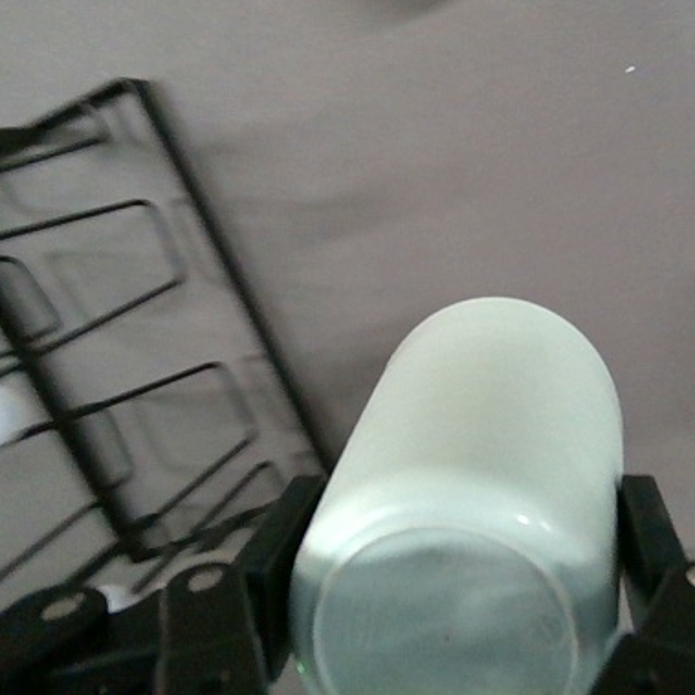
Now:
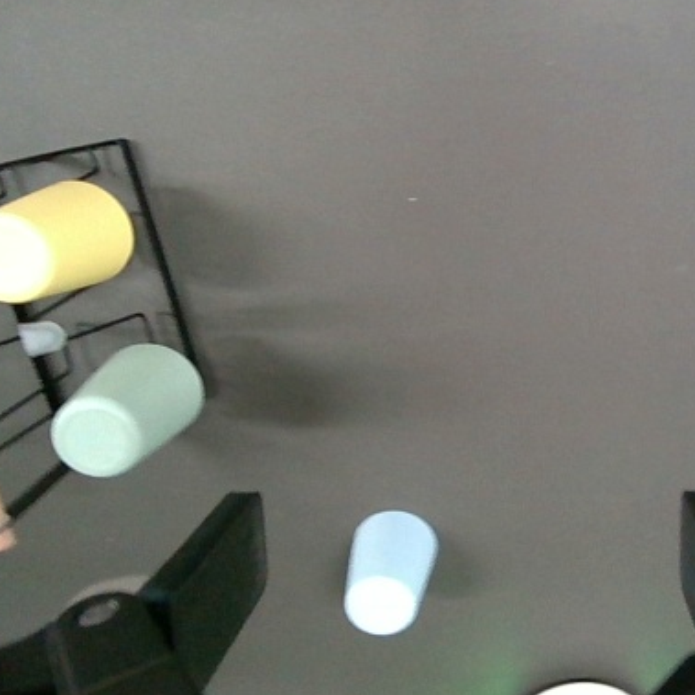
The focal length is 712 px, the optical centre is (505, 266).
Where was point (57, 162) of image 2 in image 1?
[49, 144]
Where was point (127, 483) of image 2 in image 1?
hidden
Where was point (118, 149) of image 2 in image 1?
[133, 100]
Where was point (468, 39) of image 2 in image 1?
out of view
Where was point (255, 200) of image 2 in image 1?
[362, 133]
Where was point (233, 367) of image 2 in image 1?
hidden
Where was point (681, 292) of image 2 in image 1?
out of view
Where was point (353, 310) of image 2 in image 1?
[558, 293]
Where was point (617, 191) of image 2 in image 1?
out of view
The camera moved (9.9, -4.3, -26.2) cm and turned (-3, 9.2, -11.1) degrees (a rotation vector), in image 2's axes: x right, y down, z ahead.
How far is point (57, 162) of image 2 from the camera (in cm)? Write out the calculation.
In image 1: (49, 144)
Lens distortion: small
Without the rotation = (49, 144) rotated by (3, -9.2, 11.1) degrees = (-98, -23)
Shift in y = -23 - 162 = -185 px
Pixels from centre = -23 - 266 = -289 px
Depth = (focal length * move down - pixels from centre * move ahead) / shift = (712 * (-4.3) - (-289) * (-26.2)) / (-185) = (-3061.6 - 7571.8) / (-185) = -10633.4 / (-185) = 57.5 cm
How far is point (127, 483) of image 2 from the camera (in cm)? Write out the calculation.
In image 1: hidden, so can't triangulate
Estimated depth ~ 64.6 cm
